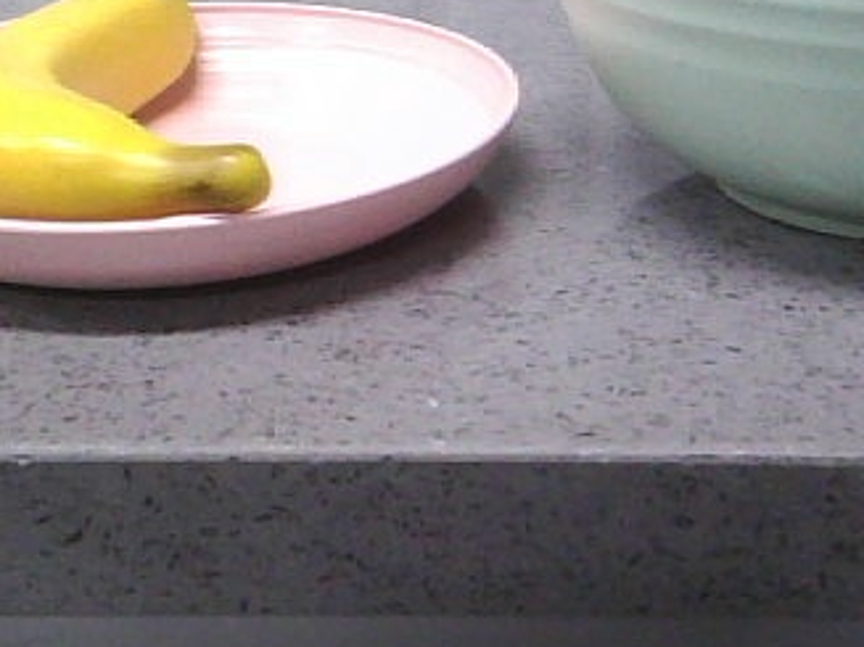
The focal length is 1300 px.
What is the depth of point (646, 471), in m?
0.251
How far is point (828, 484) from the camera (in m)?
0.253
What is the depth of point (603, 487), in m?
0.253
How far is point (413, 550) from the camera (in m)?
0.260
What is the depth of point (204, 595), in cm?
26.4
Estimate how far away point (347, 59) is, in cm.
44.8
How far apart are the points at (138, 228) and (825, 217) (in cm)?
17.5
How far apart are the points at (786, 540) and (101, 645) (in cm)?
15.3
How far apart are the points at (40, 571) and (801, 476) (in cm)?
15.3
